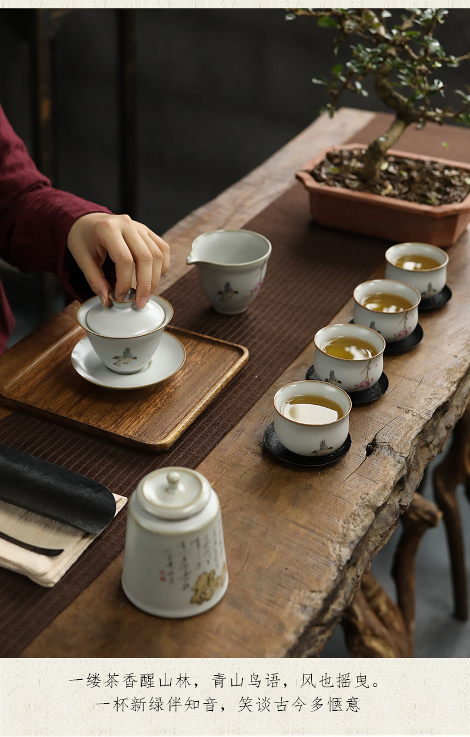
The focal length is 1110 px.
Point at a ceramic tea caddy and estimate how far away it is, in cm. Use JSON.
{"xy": [174, 545], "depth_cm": 88.1}
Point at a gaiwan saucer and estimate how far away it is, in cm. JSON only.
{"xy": [130, 381], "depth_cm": 112.4}
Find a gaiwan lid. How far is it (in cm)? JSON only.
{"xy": [124, 318], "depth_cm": 110.3}
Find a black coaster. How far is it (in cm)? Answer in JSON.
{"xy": [302, 459], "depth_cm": 104.7}
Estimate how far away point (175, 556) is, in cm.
88.7
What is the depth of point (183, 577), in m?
0.899
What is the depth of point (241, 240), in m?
1.301
